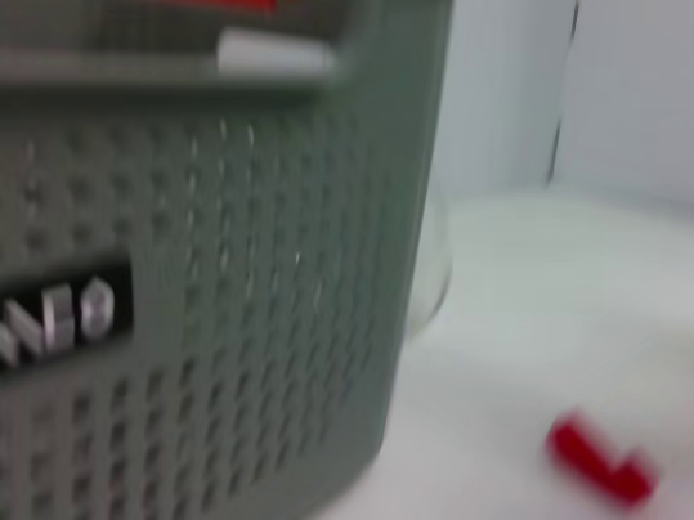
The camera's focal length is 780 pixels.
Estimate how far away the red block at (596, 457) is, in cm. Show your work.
Physical size ~ 4.9 cm
Endpoints: (551, 430), (652, 491)
Apparent size = sqrt((652 - 551)**2 + (491 - 430)**2) = 118 px
Depth = focal length * physical size / apparent size = 780 * 4.9 / 118 = 32.4 cm
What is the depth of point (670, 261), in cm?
66.7
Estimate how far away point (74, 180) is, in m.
0.179
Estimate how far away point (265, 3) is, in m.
0.380
